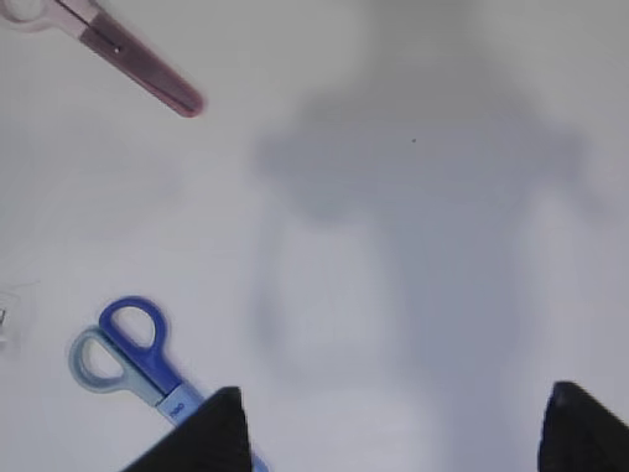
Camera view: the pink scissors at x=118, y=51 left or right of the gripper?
left
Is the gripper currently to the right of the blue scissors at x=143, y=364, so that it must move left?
yes
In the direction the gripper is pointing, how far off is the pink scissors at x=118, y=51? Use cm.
around 23.8 cm
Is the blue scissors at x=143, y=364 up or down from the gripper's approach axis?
down
